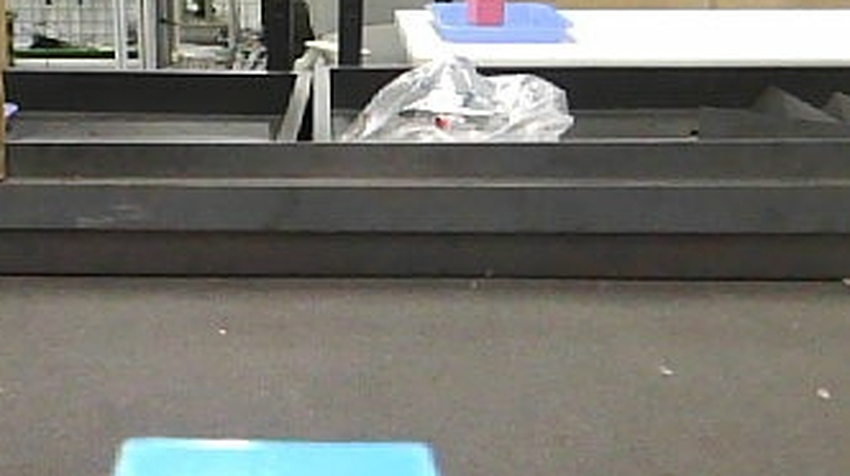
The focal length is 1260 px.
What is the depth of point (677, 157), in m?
1.219
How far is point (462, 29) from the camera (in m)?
2.278
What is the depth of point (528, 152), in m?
1.243
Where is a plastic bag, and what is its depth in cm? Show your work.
Location: (441, 103)
Opposite edges: (372, 99), (567, 99)
Size in the image = 567 − 372 = 195 px
Physical size ≈ 26.3 cm
Depth = focal length × physical size / size in the image = 1260 × 26.3 / 195 = 169.9 cm
